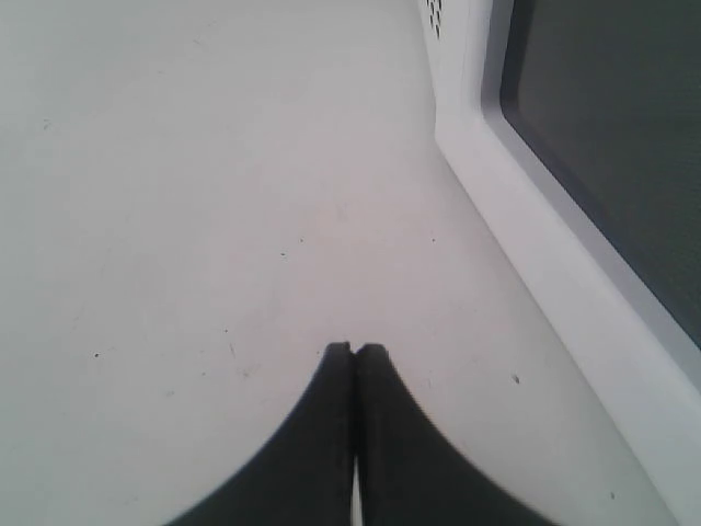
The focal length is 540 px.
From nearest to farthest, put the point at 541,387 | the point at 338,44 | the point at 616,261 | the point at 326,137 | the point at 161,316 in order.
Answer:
the point at 616,261 → the point at 541,387 → the point at 161,316 → the point at 326,137 → the point at 338,44

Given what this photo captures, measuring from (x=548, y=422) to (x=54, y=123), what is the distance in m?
0.426

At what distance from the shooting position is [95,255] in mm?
331

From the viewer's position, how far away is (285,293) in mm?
301

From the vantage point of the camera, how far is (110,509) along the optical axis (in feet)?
0.725

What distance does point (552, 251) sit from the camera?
0.790 feet

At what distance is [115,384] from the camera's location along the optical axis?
26.4cm

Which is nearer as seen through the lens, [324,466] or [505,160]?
[324,466]

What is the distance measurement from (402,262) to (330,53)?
0.929 feet

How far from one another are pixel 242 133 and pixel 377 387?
1.169ft

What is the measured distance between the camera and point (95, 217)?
357 millimetres

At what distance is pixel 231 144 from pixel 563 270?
0.267 meters

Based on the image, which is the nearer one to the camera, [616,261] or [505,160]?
[616,261]

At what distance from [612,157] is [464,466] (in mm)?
170

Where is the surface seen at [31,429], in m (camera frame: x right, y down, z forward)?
(-0.145, 0.087, 0.249)

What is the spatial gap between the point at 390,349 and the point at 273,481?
20.6 centimetres

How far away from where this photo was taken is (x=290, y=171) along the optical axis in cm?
38.3

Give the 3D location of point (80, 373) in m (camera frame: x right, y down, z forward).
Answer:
(-0.133, 0.066, 0.269)

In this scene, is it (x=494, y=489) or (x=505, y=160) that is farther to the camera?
(x=505, y=160)

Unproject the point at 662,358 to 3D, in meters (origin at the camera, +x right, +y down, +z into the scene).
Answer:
(0.107, 0.041, 0.186)

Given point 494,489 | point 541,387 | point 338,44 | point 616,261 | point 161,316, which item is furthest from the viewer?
point 338,44

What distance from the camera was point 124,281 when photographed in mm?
314

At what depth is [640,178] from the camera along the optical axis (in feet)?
0.634
